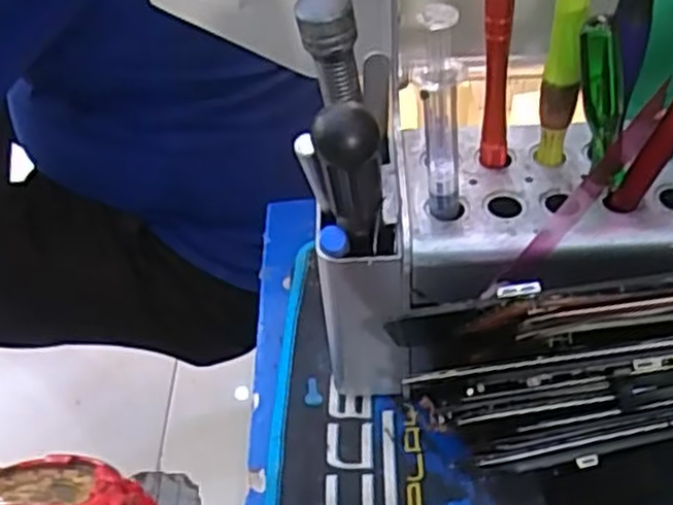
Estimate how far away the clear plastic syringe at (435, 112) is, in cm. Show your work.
Endpoints: (435, 3), (439, 220)
Real span ≈ 6.9 cm
Span in the image = √((439 − 435)² + (220 − 3)²) = 217 px
Focal length ≈ 800 px
Distance = focal length × real span / span in the image = 800 × 6.9 / 217 = 25.4 cm
